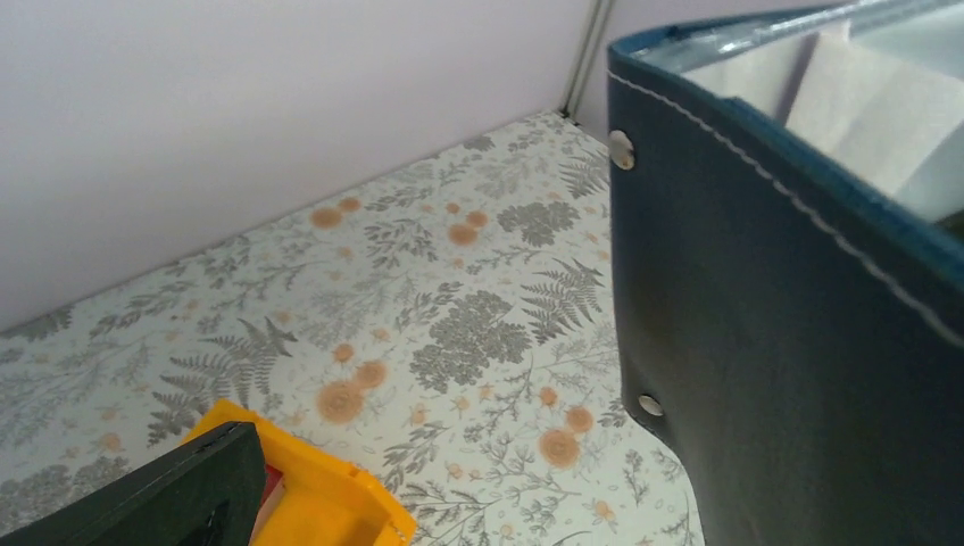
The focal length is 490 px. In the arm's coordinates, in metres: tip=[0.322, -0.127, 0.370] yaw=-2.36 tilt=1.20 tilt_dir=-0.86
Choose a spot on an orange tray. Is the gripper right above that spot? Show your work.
Orange tray: pixel (339, 511)
Where the gripper would land: below the picture
Gap right in the picture ≈ -0.074 m
Gap up in the picture ≈ 0.096 m
Picture right, in the arm's axes = (cos(yaw), sin(yaw)) = (cos(-2.36), sin(-2.36)) = (-0.710, -0.704)
Picture up, in the arm's axes = (-sin(yaw), cos(yaw)) = (0.704, -0.710)
Move = gap right · picture right + gap up · picture up = -0.074 · (-0.710, -0.704) + 0.096 · (0.704, -0.710) = (0.120, -0.016) m
New position = tip + move = (0.322, -0.127) + (0.120, -0.016) = (0.442, -0.143) m
Distance to move = √(0.120² + (-0.016)²) = 0.121 m
Lined up (within 0.02 m)? 0.121 ≥ 0.02, so no
